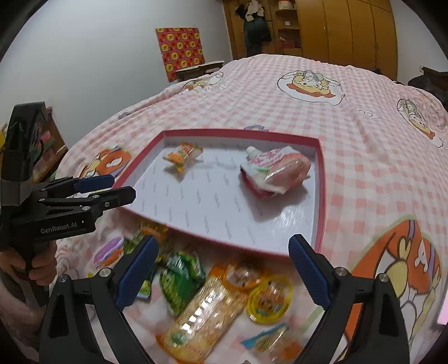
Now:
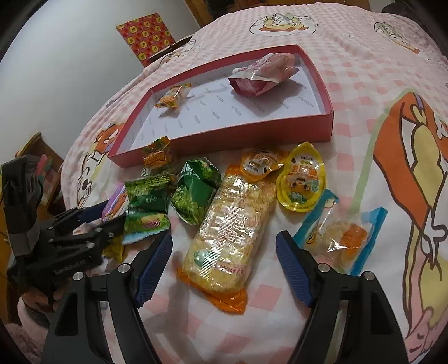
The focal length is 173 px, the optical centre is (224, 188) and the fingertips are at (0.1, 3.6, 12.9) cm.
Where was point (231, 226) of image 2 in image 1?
[204, 322]
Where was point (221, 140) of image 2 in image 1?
[212, 244]
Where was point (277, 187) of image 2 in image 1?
[249, 299]
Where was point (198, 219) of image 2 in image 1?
[179, 310]
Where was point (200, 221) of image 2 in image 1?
[181, 311]
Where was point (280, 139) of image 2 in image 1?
[265, 259]
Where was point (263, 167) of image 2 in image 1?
[242, 281]
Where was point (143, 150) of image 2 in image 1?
[142, 217]
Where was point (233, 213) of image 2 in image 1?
[208, 313]
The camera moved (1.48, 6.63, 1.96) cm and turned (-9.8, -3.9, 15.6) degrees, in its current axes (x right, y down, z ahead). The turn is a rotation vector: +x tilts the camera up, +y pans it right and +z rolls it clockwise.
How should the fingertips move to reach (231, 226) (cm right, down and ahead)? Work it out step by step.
Same point in image 1: (204, 322)
Lens distortion: too large to triangulate
Depth by eye ≈ 10.8 cm
Right of the camera = (x - centre x) * depth / focal length = (231 - 224) * 10.8 / 173 = 0.4 cm
Down from the camera = (y - centre y) * depth / focal length = (226 - 188) * 10.8 / 173 = 2.4 cm
From the fingertips = (right, down, depth) - fingertips = (0.4, 2.4, 10.8) - (0.1, 3.6, 12.9) = (0.3, -1.2, -2.1) cm
Between the fingers? maybe
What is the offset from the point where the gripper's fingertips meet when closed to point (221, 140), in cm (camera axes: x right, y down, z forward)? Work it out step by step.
Same point in image 1: (212, 244)
Lens distortion: small
Without the rotation = (212, 244) rotated by (9.8, 3.9, -15.6) degrees = (235, 213)
Shift in y = 213 - 140 = 73 px
Pixels from centre = 213 - 188 = 25 px
Depth = (focal length * move down - pixels from centre * move ahead) / shift = (173 * 6.63 - 25 * 1.96) / 73 = (1146.99 - 49) / 73 = 1097.99 / 73 = 15.0 cm
Right of the camera ≈ -0.3 cm
Down from the camera ≈ -4.4 cm
From the fingertips = (right, down, depth) - fingertips = (-0.3, -4.4, 15.0) - (0.1, 3.6, 12.9) = (-0.4, -8.0, 2.1) cm
Between the fingers? no
